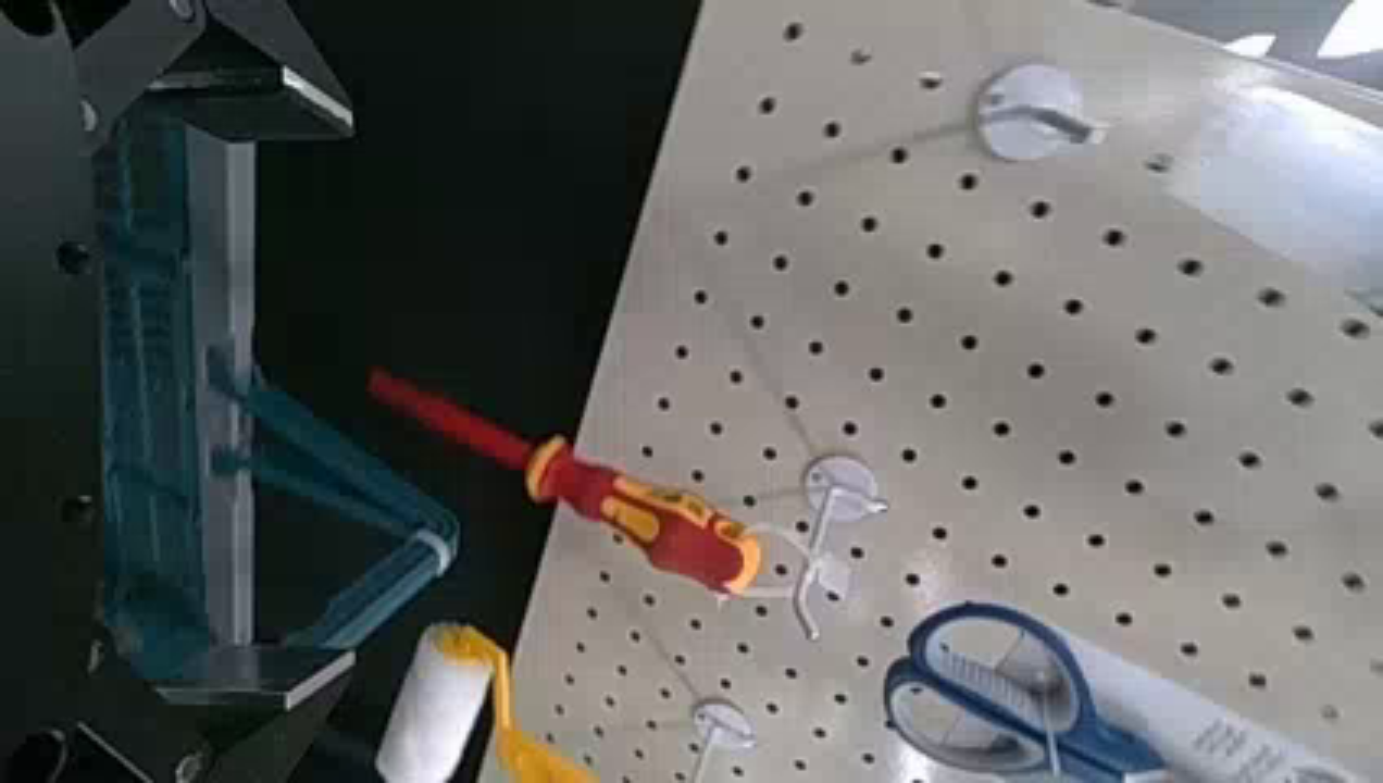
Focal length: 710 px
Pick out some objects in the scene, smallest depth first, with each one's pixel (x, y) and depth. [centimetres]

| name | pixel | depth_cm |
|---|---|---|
| blue scissors | [1035, 716] | 24.0 |
| white hook | [1029, 112] | 25.5 |
| red yellow screwdriver | [676, 530] | 27.3 |
| white pegboard | [1078, 399] | 28.9 |
| white hook | [849, 487] | 33.0 |
| yellow paint roller | [441, 696] | 36.4 |
| white hook | [719, 722] | 40.6 |

